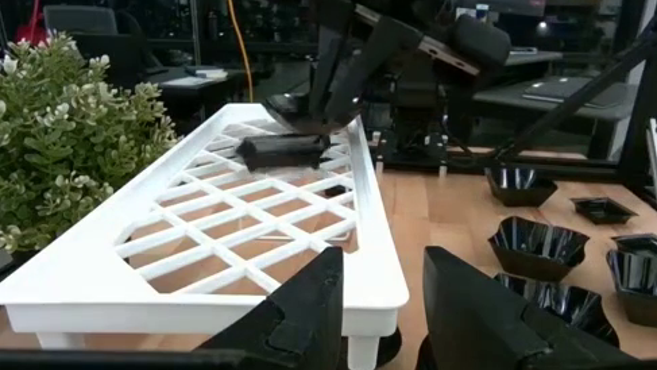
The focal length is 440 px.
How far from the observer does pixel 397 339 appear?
31.6 centimetres

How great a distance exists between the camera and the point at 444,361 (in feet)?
0.29

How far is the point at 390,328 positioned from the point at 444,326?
0.06 meters

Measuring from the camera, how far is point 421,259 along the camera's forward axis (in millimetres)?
468

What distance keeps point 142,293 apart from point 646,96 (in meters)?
0.75

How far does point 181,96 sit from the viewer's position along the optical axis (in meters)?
1.83

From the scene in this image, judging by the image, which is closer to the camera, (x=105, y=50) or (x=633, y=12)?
(x=105, y=50)

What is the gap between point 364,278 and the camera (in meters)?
0.15

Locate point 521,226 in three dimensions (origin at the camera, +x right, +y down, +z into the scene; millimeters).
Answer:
(212, 45, 470)

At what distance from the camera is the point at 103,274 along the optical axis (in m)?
0.16

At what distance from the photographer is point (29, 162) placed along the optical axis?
0.913ft

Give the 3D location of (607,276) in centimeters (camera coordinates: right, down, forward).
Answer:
(29.0, 9.5, 43.9)

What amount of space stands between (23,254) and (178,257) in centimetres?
17.3

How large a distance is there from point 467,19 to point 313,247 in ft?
0.62

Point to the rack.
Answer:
(235, 226)

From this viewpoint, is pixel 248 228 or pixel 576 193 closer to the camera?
pixel 248 228

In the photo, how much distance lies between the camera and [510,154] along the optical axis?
2.469 ft

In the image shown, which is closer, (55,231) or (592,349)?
(592,349)
